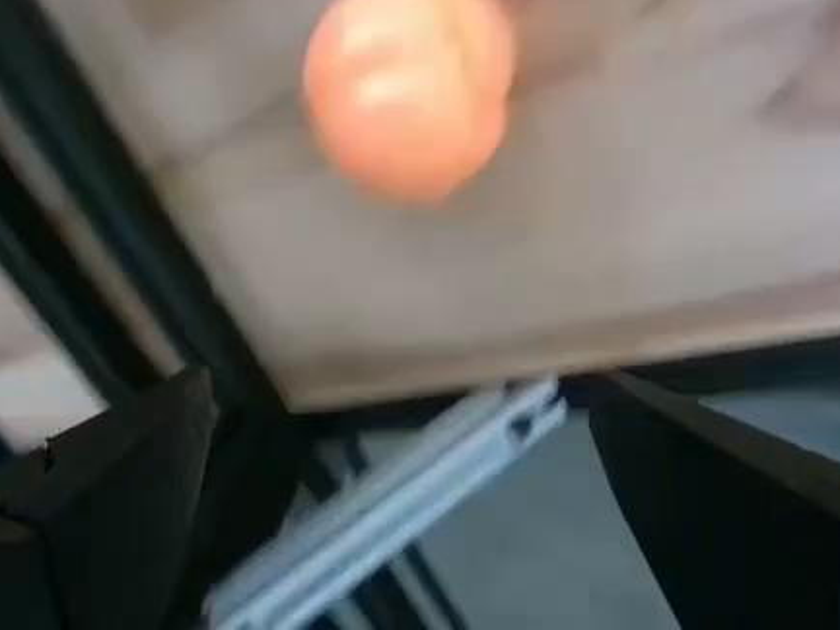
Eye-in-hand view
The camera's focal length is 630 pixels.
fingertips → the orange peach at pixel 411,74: 8 cm
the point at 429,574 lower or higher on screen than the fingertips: lower
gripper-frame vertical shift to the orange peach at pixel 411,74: 5 cm up
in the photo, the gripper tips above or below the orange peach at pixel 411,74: below
